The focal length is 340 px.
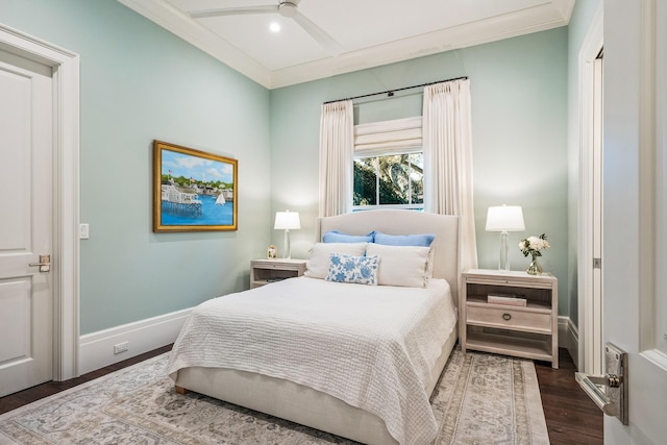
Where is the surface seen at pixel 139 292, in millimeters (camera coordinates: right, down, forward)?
(-1752, 630, 3070)

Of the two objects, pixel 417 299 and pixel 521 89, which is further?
pixel 521 89

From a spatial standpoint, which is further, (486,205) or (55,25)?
(486,205)

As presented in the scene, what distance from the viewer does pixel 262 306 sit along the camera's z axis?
2.18 meters

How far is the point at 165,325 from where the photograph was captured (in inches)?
129

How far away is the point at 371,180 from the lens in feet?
14.0

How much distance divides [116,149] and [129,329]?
155 centimetres

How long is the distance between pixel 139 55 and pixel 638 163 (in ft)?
11.9

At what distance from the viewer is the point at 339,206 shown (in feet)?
13.7

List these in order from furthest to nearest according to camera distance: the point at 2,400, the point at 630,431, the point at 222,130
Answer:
the point at 222,130, the point at 2,400, the point at 630,431

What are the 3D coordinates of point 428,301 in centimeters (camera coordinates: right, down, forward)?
(69, 58, 247)

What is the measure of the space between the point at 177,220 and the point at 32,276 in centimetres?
120

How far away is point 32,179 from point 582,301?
4.16 m

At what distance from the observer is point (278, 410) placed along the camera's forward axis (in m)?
1.94

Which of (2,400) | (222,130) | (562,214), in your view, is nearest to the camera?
(2,400)

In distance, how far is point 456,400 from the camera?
7.20 feet

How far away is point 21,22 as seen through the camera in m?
2.32

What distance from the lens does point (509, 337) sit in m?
3.30

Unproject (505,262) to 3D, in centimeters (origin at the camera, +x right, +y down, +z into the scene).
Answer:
(167, 38, 329)

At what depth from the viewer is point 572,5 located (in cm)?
295

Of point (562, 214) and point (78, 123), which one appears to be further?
point (562, 214)

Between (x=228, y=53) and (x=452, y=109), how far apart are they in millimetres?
2608

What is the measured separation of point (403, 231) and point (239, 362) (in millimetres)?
2197
